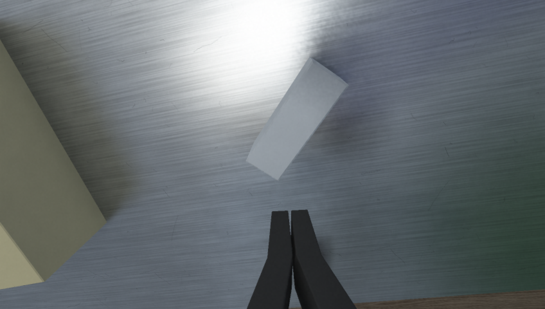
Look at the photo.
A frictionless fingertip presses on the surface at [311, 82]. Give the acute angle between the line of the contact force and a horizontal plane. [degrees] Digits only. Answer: 90
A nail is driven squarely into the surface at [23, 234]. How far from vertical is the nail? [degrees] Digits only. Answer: 90
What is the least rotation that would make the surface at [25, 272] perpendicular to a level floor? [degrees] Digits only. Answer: 90
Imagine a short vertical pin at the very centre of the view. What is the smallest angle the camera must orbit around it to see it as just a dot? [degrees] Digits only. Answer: 23
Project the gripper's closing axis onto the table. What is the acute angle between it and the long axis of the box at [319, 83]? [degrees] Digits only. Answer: 55
